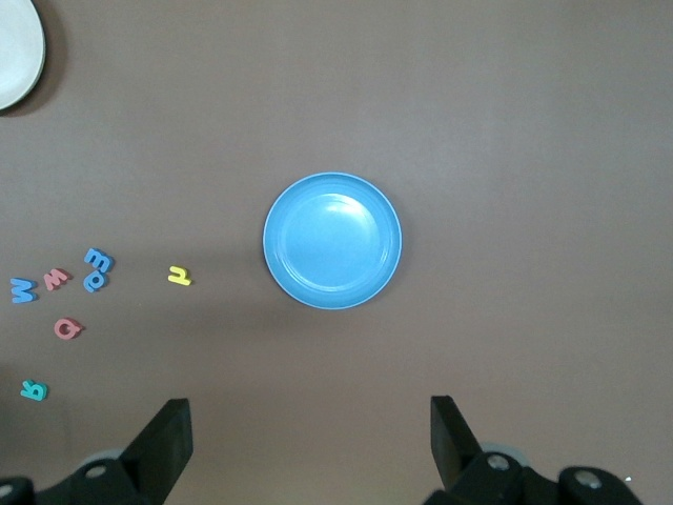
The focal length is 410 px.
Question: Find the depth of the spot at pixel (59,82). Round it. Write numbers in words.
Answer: fifty-eight centimetres

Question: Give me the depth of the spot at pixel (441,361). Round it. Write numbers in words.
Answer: sixty-three centimetres

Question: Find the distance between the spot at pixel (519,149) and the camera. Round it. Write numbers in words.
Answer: fifty-nine centimetres

